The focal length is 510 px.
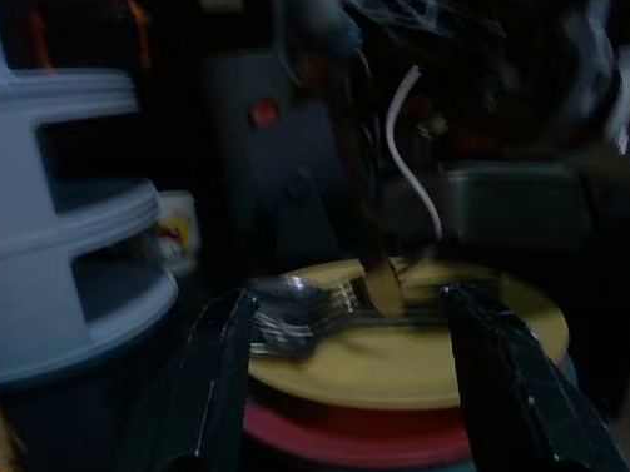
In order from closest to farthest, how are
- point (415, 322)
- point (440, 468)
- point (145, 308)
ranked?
1. point (440, 468)
2. point (415, 322)
3. point (145, 308)

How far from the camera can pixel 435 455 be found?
23.0 centimetres

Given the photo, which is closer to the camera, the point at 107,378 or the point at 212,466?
the point at 212,466

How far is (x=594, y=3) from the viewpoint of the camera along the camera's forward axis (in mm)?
228

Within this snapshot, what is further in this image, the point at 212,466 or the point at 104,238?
the point at 104,238

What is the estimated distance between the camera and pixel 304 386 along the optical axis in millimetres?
265

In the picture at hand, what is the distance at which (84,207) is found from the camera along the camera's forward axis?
15.86 inches

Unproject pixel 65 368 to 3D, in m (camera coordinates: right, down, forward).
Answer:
(-0.192, 0.102, 0.388)

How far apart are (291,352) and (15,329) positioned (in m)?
0.21

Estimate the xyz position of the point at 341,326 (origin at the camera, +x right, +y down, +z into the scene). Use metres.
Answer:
(0.018, 0.061, 0.344)

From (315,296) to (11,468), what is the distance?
0.20 m

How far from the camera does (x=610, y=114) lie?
25.8 cm

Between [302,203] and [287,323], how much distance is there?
20.8 cm

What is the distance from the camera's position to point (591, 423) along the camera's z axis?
2.68 inches

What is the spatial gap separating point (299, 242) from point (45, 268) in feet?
0.81

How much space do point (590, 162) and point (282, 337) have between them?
204mm

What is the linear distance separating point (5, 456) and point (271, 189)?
35.0cm

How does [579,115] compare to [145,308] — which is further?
[145,308]

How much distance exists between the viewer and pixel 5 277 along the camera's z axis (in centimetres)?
35.5

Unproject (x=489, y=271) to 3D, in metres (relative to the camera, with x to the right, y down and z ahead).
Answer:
(0.134, 0.027, 0.391)

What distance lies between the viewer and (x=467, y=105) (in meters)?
0.27

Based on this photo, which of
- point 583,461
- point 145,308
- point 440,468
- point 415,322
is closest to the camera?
point 583,461

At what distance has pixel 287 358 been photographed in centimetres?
30.3
